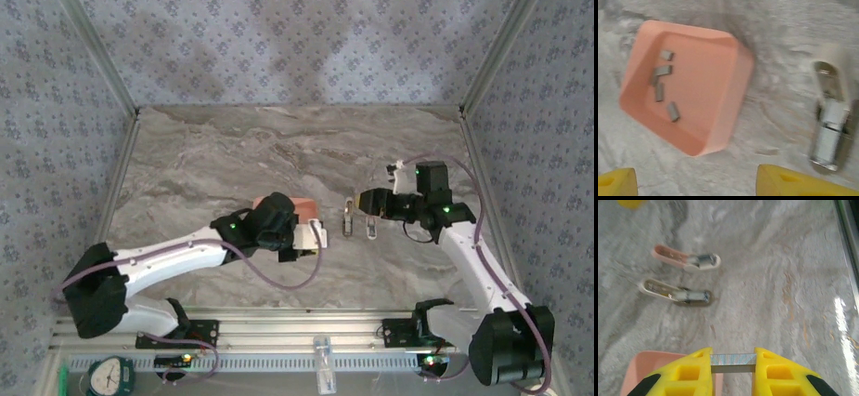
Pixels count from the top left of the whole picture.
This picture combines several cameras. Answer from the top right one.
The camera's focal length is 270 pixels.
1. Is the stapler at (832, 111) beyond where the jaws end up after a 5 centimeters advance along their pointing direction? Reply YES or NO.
YES
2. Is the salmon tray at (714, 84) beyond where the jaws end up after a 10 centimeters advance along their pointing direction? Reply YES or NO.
YES
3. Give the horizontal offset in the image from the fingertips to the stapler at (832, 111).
right by 10.7 centimeters
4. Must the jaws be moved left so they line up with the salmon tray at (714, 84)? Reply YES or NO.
NO
